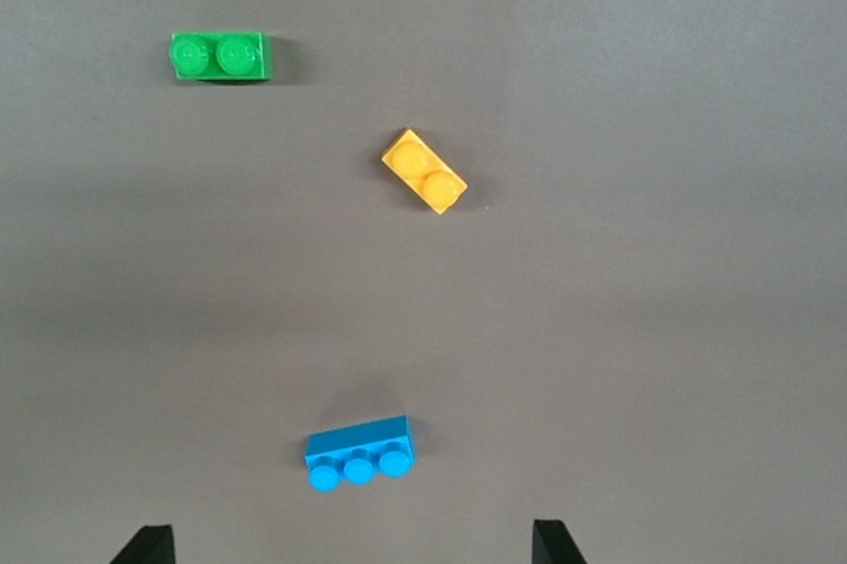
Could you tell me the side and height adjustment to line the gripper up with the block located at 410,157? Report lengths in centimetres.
right 2.1 centimetres; up 14.6 centimetres
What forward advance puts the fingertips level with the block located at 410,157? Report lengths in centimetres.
29.7 centimetres
